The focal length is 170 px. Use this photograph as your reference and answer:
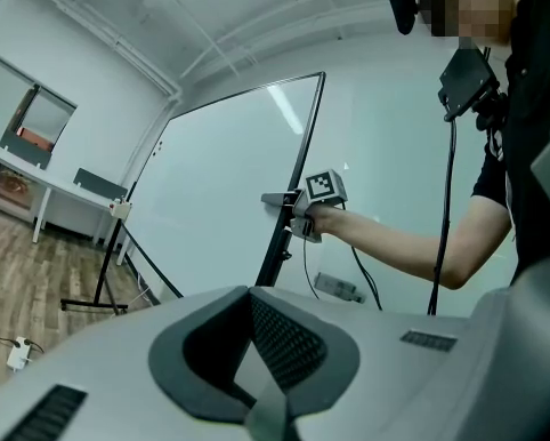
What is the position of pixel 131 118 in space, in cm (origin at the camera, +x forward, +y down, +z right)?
(182.9, -156.4, -218.8)

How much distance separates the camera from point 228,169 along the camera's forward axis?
1.885 feet

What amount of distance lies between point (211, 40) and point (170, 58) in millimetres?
1453

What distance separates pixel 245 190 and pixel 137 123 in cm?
285.4

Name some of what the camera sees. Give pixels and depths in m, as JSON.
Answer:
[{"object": "whiteboard", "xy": [227, 195], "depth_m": 0.545}]

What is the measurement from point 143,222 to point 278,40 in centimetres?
244.2

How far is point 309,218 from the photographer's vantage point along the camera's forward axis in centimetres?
38.9

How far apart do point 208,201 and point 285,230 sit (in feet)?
1.01

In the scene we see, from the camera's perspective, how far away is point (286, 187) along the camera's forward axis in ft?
1.51

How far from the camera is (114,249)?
1949mm

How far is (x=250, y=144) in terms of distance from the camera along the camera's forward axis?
565mm

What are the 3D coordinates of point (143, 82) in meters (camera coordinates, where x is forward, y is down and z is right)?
(1.766, -2.221, -2.080)

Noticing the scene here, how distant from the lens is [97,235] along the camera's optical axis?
1780mm

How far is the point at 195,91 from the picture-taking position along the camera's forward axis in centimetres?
255.4

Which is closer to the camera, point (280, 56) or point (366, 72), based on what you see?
point (366, 72)

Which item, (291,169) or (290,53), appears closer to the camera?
(291,169)

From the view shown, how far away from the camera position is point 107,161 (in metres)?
1.72

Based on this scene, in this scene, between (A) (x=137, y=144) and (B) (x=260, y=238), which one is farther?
(A) (x=137, y=144)
